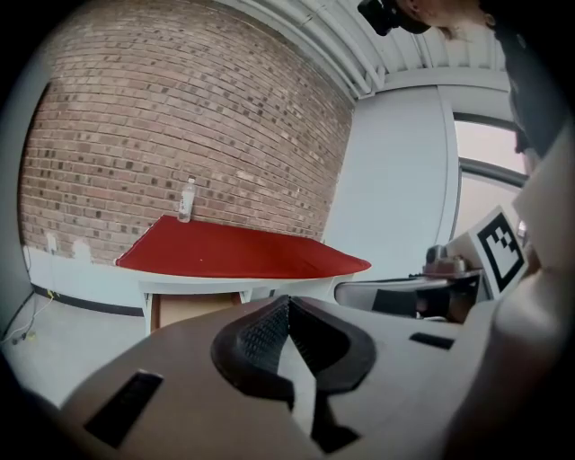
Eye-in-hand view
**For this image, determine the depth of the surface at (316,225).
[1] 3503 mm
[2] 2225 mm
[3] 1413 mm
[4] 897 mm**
3

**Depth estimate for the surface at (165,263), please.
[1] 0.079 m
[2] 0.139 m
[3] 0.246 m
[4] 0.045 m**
3

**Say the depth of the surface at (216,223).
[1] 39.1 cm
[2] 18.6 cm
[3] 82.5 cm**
3

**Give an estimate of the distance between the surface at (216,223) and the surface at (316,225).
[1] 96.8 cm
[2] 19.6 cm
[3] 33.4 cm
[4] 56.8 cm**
1

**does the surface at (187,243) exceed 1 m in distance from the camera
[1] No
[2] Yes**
1

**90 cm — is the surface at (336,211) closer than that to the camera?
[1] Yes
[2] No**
2

